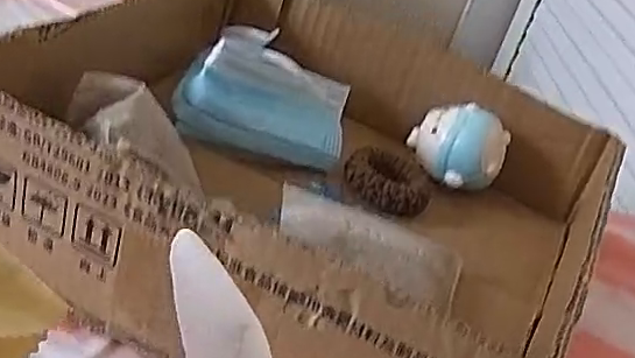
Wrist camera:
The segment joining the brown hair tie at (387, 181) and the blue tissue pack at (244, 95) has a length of 0.08 m.
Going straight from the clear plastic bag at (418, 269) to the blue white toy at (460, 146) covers 0.11 m.
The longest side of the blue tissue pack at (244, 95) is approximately 0.08 m.
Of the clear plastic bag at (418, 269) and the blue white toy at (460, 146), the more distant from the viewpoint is the blue white toy.
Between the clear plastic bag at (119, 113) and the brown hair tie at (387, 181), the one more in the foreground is the clear plastic bag.
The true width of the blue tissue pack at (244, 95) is 0.05 m.
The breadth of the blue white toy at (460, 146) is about 0.05 m.
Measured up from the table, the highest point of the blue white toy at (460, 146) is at 0.05 m.
